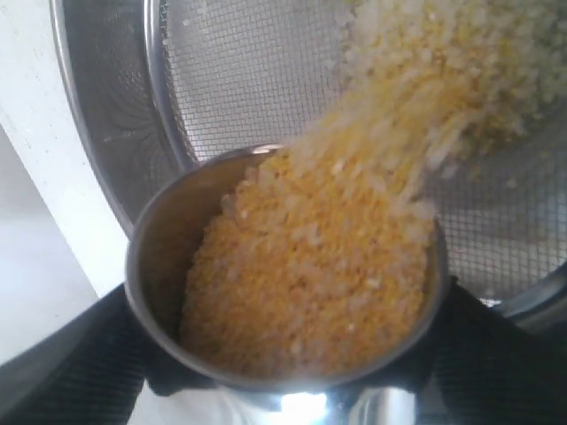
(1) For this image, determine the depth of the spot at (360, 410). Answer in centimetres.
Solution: 8 centimetres
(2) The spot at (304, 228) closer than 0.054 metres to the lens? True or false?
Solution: False
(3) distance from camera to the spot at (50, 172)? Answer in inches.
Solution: 16 inches
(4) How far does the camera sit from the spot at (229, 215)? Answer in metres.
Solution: 0.12 metres
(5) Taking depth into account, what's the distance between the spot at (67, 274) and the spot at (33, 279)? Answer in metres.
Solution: 0.03 metres
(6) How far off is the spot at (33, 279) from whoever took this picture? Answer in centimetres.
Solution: 48 centimetres
